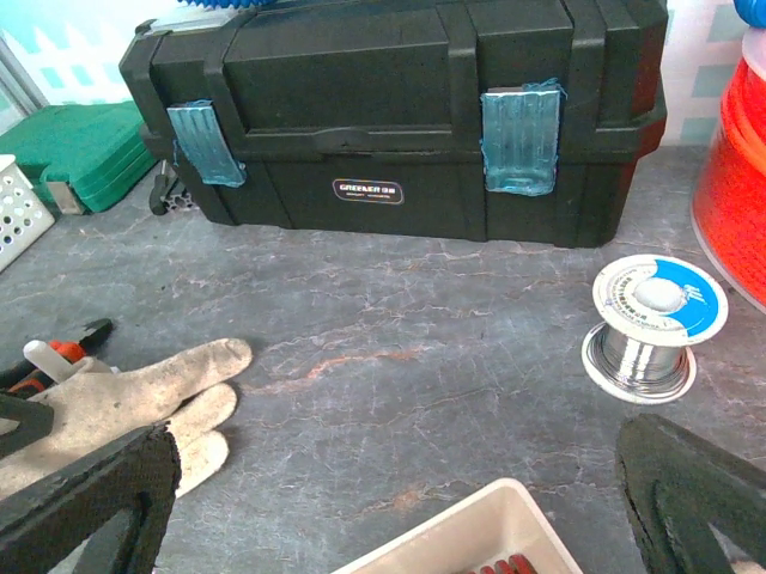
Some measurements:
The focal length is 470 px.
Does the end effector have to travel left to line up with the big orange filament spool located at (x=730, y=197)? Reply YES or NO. NO
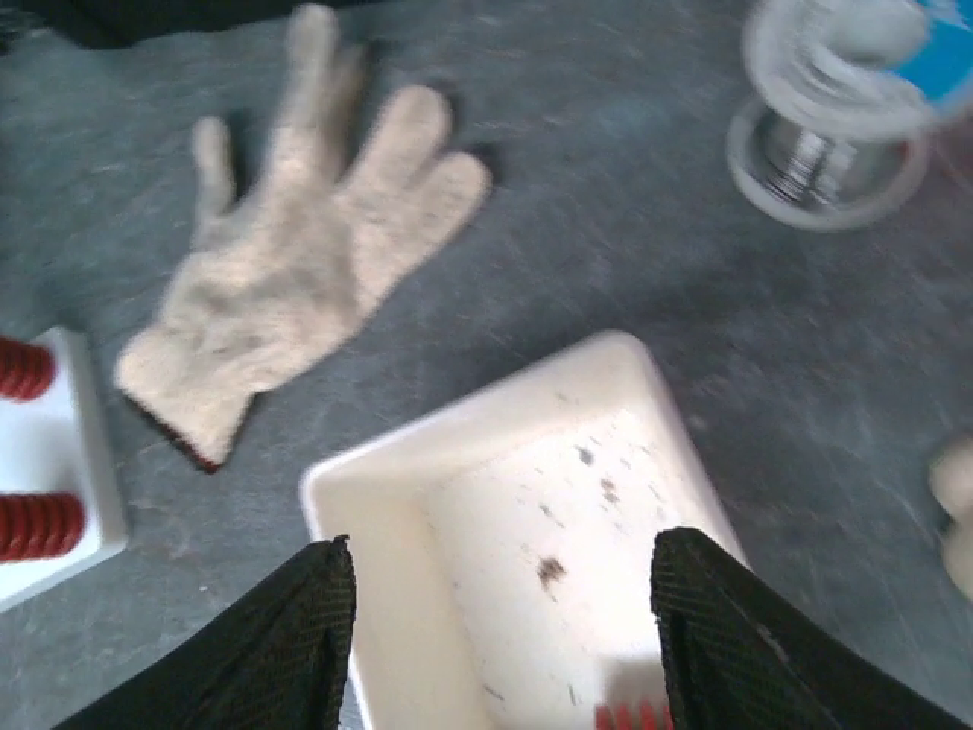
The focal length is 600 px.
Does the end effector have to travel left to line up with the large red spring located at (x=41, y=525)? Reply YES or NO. YES
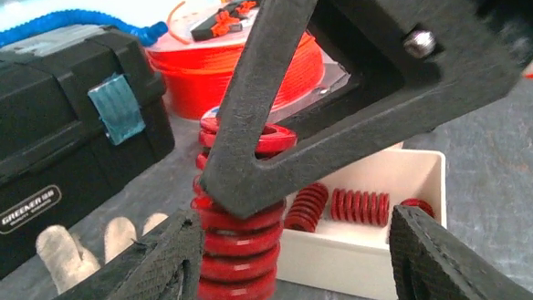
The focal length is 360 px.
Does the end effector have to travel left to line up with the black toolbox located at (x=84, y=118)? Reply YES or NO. YES
